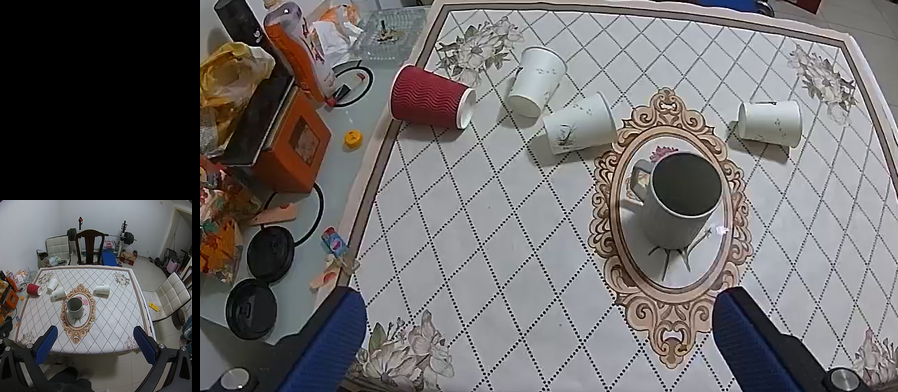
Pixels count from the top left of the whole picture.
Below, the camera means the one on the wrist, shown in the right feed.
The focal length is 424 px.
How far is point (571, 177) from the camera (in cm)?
56.7
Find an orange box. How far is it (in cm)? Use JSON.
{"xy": [286, 140], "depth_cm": 52.1}
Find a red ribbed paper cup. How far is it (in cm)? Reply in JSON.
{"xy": [430, 98], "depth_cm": 57.6}
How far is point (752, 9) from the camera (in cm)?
158.3
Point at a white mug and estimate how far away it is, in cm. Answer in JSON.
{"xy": [678, 196], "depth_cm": 47.3}
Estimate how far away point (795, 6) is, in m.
1.911
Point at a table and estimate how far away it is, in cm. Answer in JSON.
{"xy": [465, 223], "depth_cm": 54.0}
